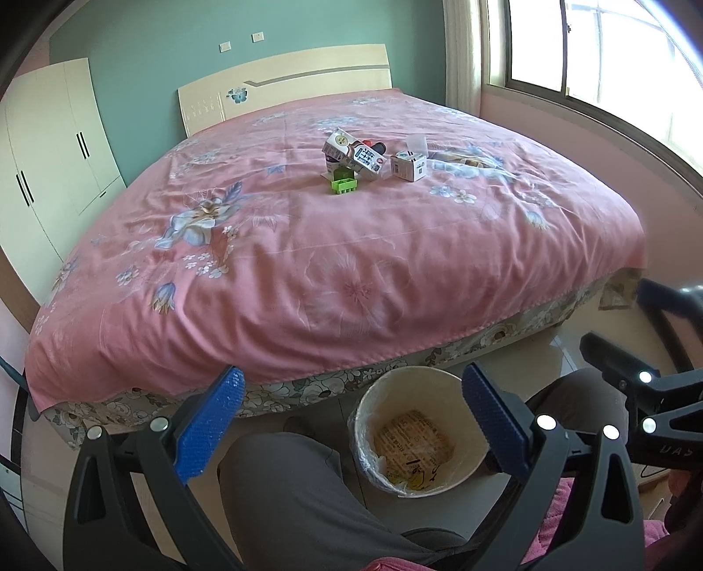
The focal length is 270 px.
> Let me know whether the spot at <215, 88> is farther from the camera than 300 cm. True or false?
False.
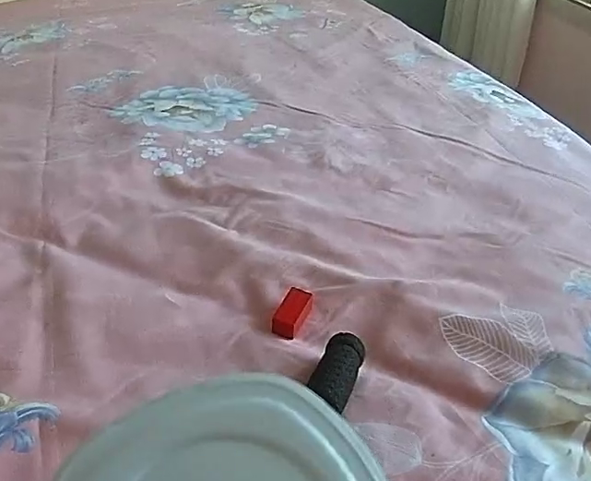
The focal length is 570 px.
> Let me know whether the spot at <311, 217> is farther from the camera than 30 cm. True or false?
True.
